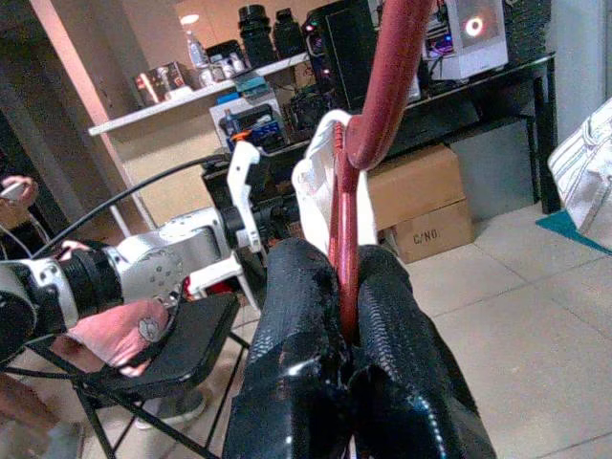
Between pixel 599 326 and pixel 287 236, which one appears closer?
pixel 287 236

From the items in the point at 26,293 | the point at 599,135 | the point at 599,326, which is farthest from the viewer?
the point at 599,326

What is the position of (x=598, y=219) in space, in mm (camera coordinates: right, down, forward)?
(423, -4, 551)

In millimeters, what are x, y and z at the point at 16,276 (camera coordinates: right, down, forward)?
(-235, 44, 311)

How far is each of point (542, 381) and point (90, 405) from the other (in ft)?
3.74

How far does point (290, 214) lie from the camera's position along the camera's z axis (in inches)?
16.12

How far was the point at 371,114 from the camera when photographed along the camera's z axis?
0.07 metres

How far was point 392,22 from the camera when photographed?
0.06 m

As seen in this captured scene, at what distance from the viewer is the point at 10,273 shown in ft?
1.01

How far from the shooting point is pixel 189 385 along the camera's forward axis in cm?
90.7

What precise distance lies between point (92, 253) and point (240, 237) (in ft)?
0.46

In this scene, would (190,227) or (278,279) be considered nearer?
(278,279)

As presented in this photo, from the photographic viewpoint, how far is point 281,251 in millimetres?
85

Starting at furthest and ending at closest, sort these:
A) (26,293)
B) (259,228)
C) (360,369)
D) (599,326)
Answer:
(599,326), (259,228), (26,293), (360,369)

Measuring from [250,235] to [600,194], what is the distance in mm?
483

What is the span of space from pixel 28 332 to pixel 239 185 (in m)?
0.21

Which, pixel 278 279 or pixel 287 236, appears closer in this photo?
pixel 278 279

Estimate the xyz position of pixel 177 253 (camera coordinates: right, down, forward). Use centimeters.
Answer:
(-13.0, 3.2, 38.8)

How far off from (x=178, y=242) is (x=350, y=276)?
1.115 ft

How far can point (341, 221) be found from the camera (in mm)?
81

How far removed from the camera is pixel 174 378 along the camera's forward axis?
0.90 metres

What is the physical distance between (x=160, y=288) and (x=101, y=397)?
76.8cm

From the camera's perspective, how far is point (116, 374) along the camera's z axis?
987 millimetres
